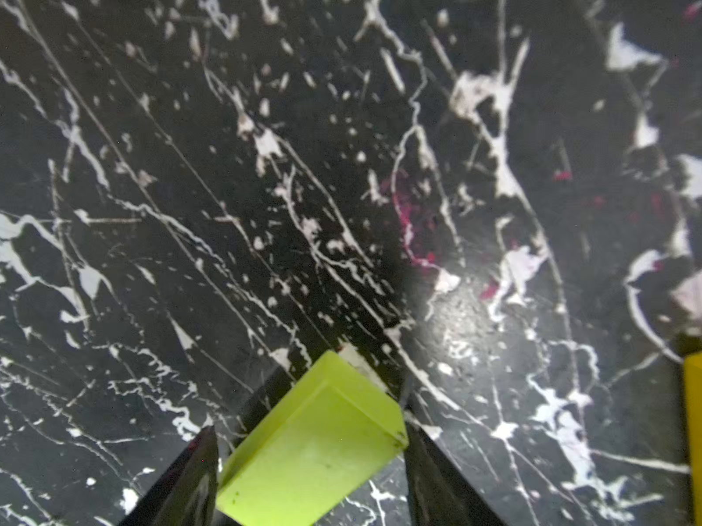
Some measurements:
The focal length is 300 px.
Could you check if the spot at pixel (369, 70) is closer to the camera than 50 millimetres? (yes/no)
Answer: No.
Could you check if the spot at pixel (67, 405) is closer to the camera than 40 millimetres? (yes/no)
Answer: No.
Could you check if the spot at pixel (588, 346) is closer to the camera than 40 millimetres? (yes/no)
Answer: No.
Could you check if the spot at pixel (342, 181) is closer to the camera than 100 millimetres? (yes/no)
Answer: Yes.
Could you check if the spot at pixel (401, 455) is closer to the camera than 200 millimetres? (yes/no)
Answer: Yes.
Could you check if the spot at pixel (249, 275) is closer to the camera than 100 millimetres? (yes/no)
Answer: Yes.
